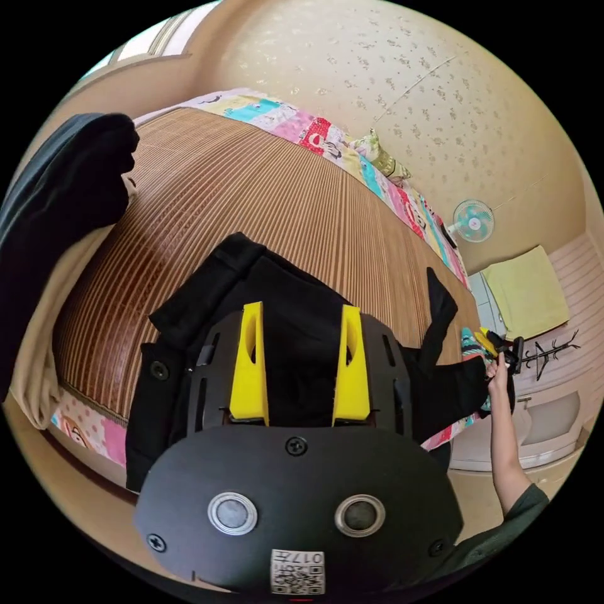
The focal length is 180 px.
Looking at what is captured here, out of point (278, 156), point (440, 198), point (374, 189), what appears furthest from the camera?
point (440, 198)

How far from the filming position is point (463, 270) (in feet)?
4.176

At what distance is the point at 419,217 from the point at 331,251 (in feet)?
3.594

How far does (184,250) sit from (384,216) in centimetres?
75.3

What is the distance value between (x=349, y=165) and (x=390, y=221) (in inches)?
15.91

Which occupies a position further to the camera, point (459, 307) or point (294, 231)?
point (459, 307)

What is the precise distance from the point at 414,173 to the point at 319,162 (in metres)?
1.333

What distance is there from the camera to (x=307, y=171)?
508 mm

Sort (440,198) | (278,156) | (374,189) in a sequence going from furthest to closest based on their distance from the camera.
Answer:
(440,198), (374,189), (278,156)

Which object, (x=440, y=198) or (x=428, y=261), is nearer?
(x=428, y=261)

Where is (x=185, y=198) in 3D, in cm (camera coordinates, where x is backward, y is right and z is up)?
(-27.6, -25.4, 22.8)

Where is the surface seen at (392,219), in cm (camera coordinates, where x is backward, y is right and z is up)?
(-70.5, 39.9, 40.6)

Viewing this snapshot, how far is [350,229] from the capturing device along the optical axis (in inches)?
19.22

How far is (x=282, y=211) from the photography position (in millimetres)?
386

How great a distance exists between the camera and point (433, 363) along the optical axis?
1.593 feet

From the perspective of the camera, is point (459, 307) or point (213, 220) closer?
point (213, 220)

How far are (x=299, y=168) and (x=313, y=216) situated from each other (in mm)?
250

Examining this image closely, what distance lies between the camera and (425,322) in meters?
0.562

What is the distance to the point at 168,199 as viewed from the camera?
256 mm

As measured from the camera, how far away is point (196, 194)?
29.1 cm

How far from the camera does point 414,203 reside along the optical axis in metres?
1.113

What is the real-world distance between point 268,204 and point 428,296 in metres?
0.691

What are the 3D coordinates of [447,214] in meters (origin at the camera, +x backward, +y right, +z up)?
(-1.444, 1.596, 1.045)
